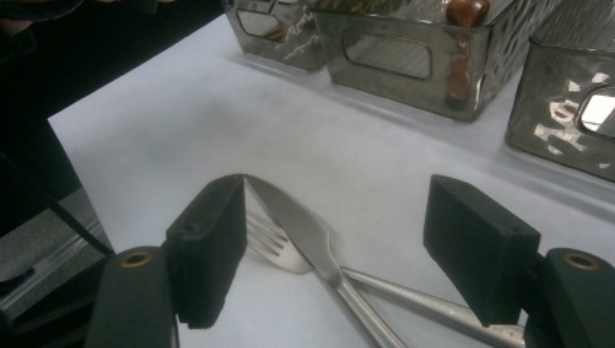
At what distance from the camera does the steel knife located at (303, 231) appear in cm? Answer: Its depth is about 20.9cm.
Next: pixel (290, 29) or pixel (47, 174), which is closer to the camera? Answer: Closer: pixel (290, 29)
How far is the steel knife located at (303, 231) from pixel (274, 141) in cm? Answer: The distance is about 11.0cm.
